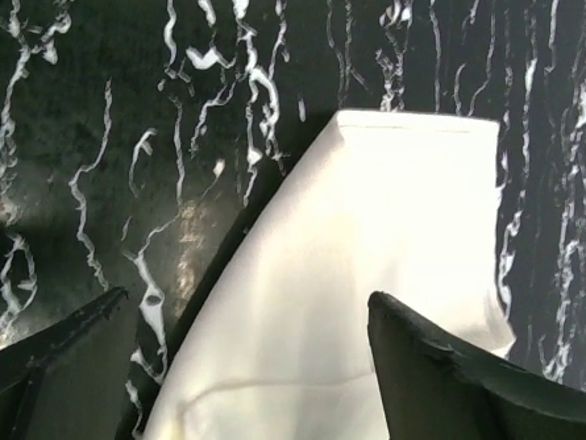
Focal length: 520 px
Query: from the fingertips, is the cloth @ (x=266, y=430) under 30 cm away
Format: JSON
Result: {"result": true}
